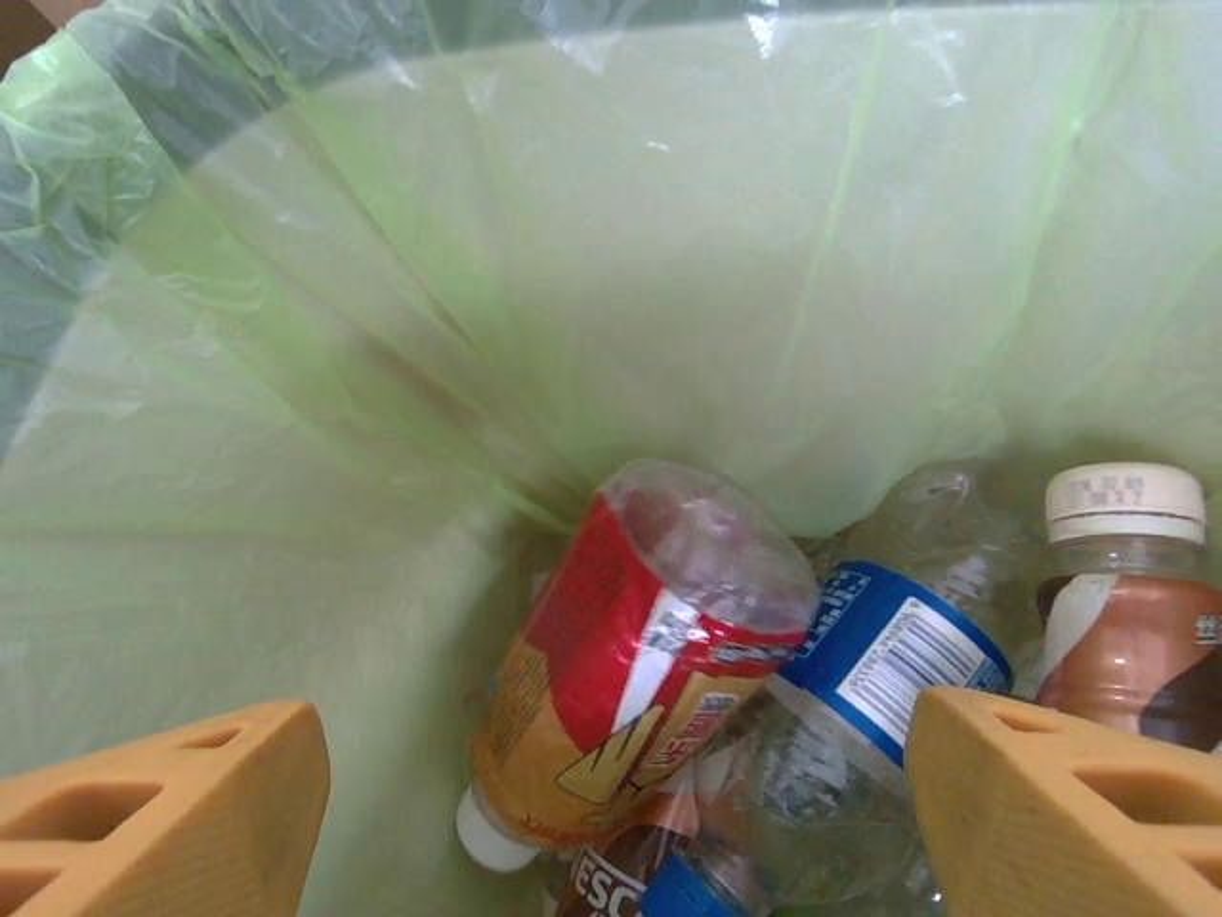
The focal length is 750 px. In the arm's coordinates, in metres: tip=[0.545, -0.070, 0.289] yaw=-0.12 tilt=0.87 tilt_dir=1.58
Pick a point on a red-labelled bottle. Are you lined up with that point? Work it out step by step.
Red-labelled bottle: at (640, 660)
Going straight down, the gripper lands at: (669, 749)
Offset right in the image ≈ -0.004 m
Offset up in the image ≈ 0.020 m
Image right, in the arm's axes = (cos(yaw), sin(yaw)) = (cos(-0.12), sin(-0.12)) = (0.993, -0.120)
Image up, in the arm's axes = (-sin(yaw), cos(yaw)) = (0.120, 0.993)
Move = offset right * image right + offset up * image up = -0.004 * (0.993, -0.120) + 0.020 * (0.120, 0.993) = (-0.002, 0.020) m
Goal = tip + move = (0.545, -0.070) + (-0.002, 0.020) = (0.543, -0.050) m
Length of the move = sqrt((-0.002)^2 + 0.020^2) = 0.02010 m
Lined up (within 0.02 m)? 0.02010 >= 0.02, so no
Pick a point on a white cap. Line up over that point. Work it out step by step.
White cap: at (1125, 505)
Going straight down, the gripper lands at: (669, 749)
Offset right in the image ≈ 0.110 m
Offset up in the image ≈ 0.052 m
Image right, in the arm's axes = (cos(yaw), sin(yaw)) = (cos(-0.12), sin(-0.12)) = (0.993, -0.120)
Image up, in the arm's axes = (-sin(yaw), cos(yaw)) = (0.120, 0.993)
Move = offset right * image right + offset up * image up = 0.110 * (0.993, -0.120) + 0.052 * (0.120, 0.993) = (0.115, 0.038) m
Goal = tip + move = (0.545, -0.070) + (0.115, 0.038) = (0.660, -0.032) m
Length of the move = sqrt(0.115^2 + 0.038^2) = 0.121 m
Lined up before the move (within 0.02 m)? 0.121 >= 0.02, so no
